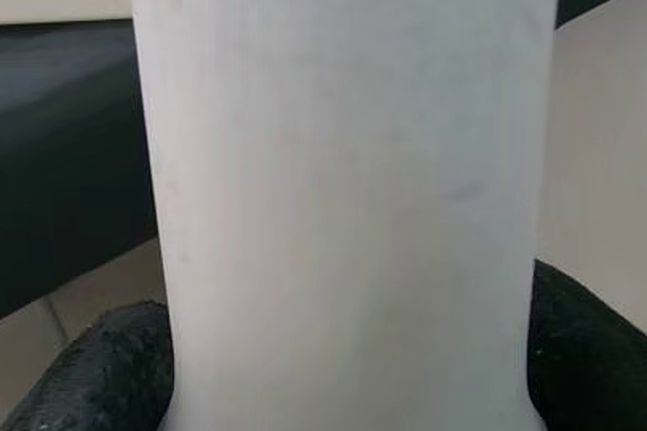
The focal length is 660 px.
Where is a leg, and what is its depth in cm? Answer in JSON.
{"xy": [349, 249], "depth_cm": 5.6}
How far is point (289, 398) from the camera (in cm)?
6.0
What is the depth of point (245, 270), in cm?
5.9
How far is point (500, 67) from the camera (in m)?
0.06
